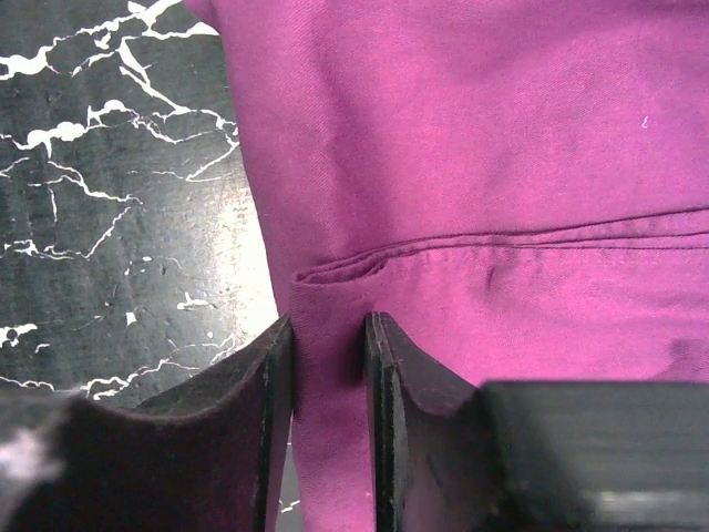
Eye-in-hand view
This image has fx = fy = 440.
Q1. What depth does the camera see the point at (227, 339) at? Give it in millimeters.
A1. It's about 230 millimeters away.

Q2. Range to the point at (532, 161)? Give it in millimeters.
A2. Around 172 millimeters.

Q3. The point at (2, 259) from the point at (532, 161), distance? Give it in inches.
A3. Around 10.2 inches, point to point.

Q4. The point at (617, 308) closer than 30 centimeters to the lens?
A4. Yep.

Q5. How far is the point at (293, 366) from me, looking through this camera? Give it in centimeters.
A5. The point at (293, 366) sits about 13.0 centimeters away.

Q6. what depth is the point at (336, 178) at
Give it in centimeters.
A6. Approximately 14.5 centimeters.

